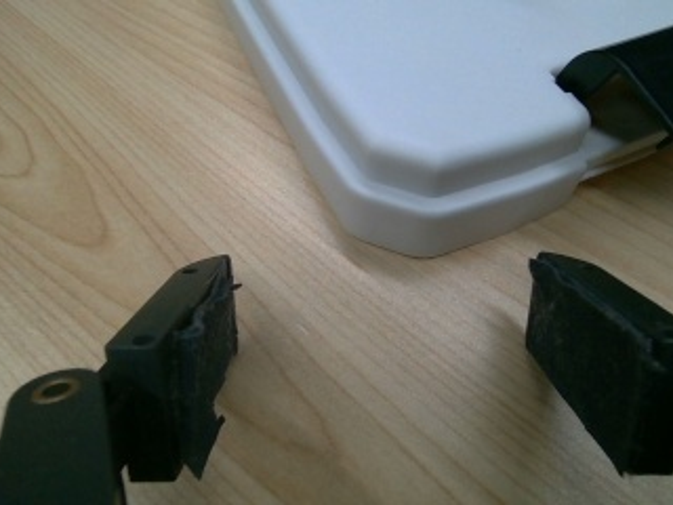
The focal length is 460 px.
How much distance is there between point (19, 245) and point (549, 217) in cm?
14.2

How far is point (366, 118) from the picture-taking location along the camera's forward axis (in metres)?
0.102

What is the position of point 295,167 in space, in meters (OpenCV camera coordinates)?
(-0.012, -0.025, 0.133)

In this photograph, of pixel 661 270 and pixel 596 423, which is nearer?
pixel 596 423

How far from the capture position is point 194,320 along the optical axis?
7.0 cm

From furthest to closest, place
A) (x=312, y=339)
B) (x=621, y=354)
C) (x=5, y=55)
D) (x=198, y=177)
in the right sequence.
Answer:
1. (x=5, y=55)
2. (x=198, y=177)
3. (x=312, y=339)
4. (x=621, y=354)

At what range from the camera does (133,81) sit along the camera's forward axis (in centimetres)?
15.2

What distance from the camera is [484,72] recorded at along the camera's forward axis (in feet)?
0.357

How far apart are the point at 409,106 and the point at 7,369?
0.110 meters

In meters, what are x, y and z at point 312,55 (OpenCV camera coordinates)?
(-0.006, -0.049, 0.114)

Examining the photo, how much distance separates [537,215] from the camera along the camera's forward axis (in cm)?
12.1

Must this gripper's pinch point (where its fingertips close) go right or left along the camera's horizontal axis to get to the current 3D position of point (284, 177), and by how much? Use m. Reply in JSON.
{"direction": "left", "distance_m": 0.025}

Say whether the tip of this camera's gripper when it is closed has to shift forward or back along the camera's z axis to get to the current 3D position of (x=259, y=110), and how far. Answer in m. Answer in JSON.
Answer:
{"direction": "forward", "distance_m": 0.032}

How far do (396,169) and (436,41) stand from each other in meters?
0.040

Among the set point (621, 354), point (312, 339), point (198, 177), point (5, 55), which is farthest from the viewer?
point (5, 55)

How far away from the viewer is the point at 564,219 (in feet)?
0.405

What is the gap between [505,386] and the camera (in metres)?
0.102

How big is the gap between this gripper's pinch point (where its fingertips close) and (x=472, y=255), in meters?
0.026

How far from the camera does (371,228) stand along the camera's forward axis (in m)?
0.115

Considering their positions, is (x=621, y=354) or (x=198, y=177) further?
(x=198, y=177)

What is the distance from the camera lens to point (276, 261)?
0.118 meters

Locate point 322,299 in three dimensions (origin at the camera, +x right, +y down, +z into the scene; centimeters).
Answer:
(-0.3, 1.2, 11.2)

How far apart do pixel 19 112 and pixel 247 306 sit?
10.3 cm

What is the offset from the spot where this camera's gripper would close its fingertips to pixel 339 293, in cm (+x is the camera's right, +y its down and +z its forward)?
(-1.0, 0.4, 0.1)

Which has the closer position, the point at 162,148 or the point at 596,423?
the point at 596,423

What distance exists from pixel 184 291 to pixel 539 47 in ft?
0.337

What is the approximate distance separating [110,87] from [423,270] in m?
0.118
